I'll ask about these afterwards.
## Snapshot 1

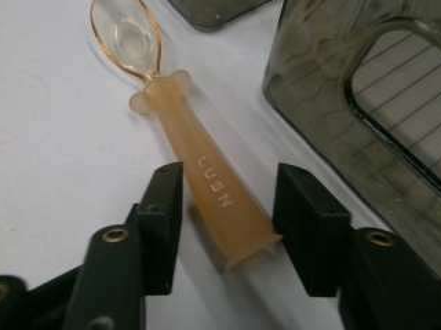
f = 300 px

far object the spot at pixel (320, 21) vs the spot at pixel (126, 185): spot at pixel (126, 185)
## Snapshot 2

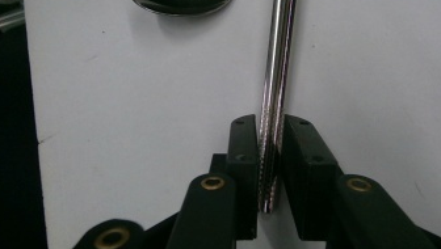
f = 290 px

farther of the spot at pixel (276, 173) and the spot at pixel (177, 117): spot at pixel (177, 117)
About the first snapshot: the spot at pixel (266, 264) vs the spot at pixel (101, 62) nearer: spot at pixel (266, 264)
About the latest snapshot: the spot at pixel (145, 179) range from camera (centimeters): 12
